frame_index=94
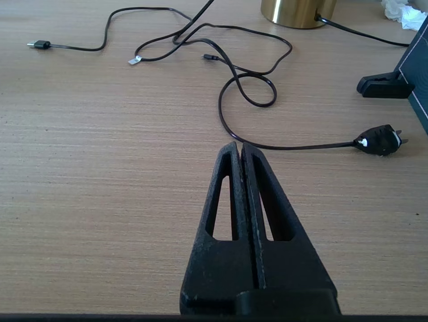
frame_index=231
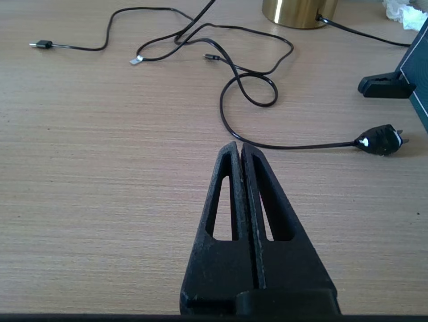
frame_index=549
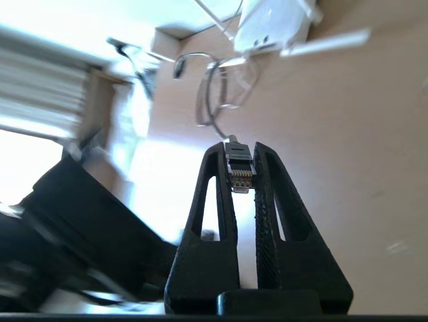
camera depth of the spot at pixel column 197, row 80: 33.0 in
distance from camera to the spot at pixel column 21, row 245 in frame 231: 9.4 in
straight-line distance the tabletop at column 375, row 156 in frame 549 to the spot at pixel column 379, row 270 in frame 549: 5.3 in
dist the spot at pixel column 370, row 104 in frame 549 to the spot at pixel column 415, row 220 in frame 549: 6.0 in
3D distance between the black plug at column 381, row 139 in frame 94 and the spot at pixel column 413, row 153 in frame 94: 2.0 in
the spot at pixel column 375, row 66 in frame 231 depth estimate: 16.1 in
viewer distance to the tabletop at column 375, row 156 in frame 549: 14.0 in
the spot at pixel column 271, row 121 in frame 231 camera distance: 13.3 in
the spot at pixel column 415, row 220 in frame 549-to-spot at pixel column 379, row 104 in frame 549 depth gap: 2.2 in
